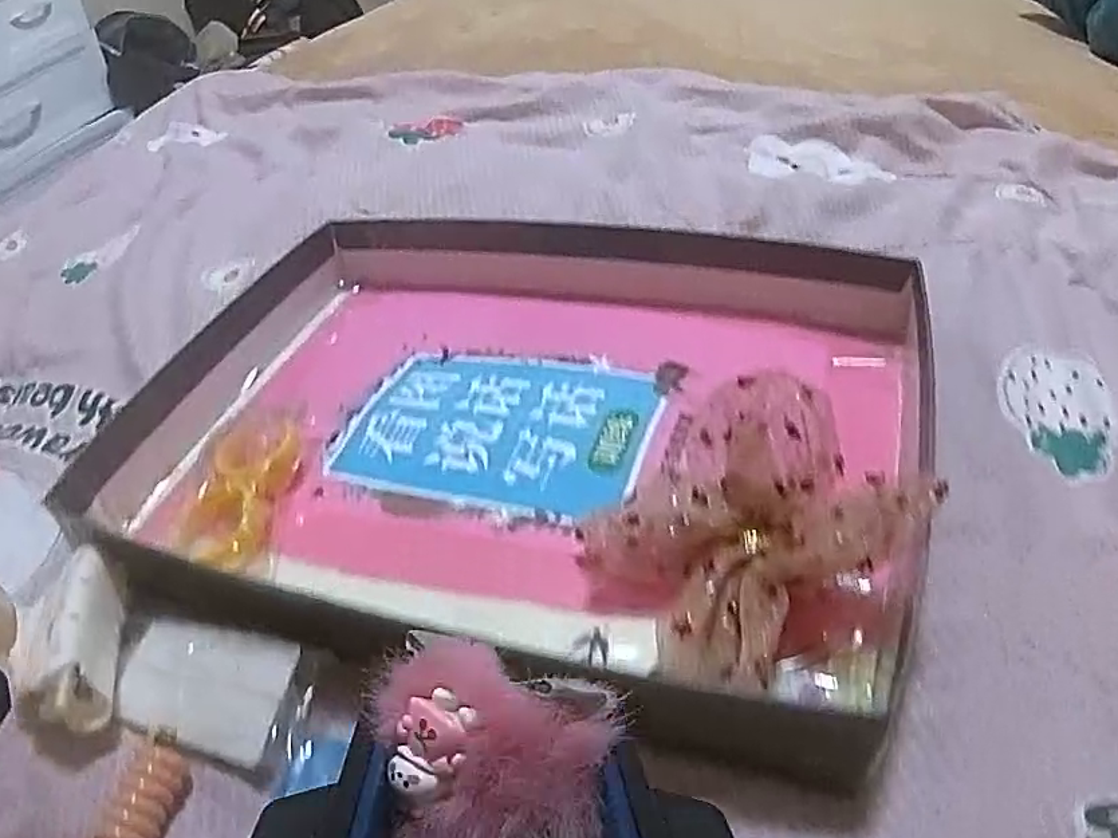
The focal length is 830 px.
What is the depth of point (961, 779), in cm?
18.9
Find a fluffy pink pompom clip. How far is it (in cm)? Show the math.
Pixel: (495, 764)
Endpoints: (381, 743), (596, 783)
Span in pixels = √((596 - 381)² + (783 - 743)²) = 219 px
Actual span ≈ 2.9 cm
Depth = focal length · actual span / span in pixels = 830 · 2.9 / 219 = 11.0 cm
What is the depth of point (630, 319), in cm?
36.6
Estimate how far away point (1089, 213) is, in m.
0.37
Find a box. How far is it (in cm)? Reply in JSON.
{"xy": [487, 384], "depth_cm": 34.3}
